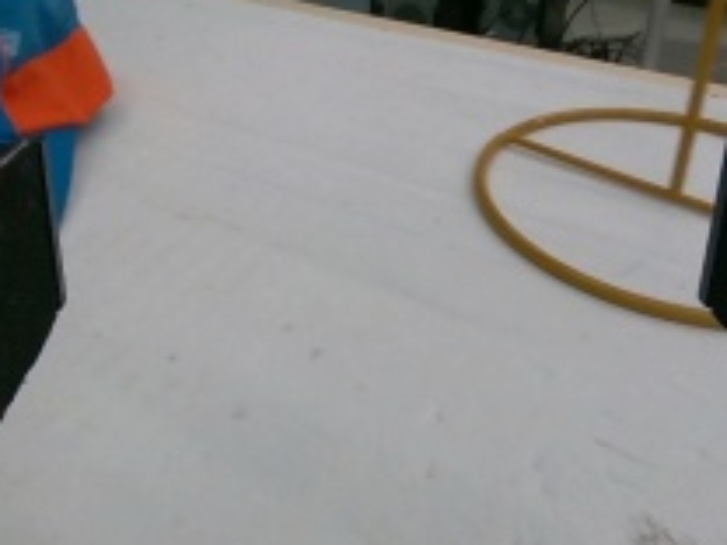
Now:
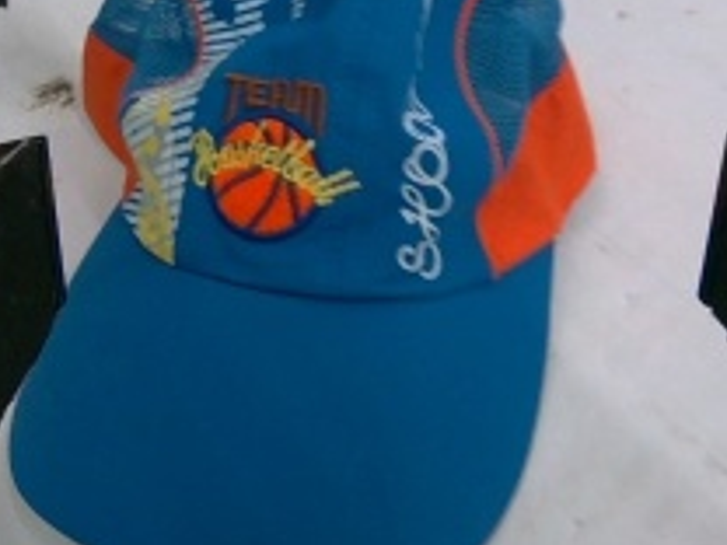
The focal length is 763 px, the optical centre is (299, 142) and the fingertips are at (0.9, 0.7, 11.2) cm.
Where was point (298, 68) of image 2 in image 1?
out of view
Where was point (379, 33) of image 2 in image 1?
out of view
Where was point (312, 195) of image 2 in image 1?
out of view
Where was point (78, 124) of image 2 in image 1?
out of view
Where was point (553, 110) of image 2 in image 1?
[69, 52]
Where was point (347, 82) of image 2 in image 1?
out of view
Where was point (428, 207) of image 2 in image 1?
out of view
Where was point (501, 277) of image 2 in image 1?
[23, 134]
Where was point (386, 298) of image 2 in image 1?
out of view
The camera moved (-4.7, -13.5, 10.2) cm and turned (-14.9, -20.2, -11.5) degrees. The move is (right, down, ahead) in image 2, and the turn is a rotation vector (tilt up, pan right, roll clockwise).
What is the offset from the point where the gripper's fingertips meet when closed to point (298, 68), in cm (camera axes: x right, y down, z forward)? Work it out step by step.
In image 1: out of view, so can't triangulate
Depth by eye ≈ 20.0 cm
Right of the camera = (x - centre x) × depth / focal length = (298 - 299) × 20.0 / 763 = 0.0 cm
Down from the camera = (y - centre y) × depth / focal length = (68 - 142) × 20.0 / 763 = -1.9 cm
Offset = (right, down, depth) - fingertips = (0.0, -1.9, 20.0) - (0.9, 0.7, 11.2) = (-0.9, -2.6, 8.8) cm
Between the fingers? no
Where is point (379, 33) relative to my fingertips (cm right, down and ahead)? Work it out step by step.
In image 1: out of view, so can't triangulate
Depth by eye ≈ 20.0 cm
Right of the camera = (x - centre x) × depth / focal length = (379 - 299) × 20.0 / 763 = 2.1 cm
Down from the camera = (y - centre y) × depth / focal length = (33 - 142) × 20.0 / 763 = -2.9 cm
Offset = (right, down, depth) - fingertips = (2.1, -2.9, 20.0) - (0.9, 0.7, 11.2) = (1.2, -3.6, 8.8) cm
Between the fingers? no
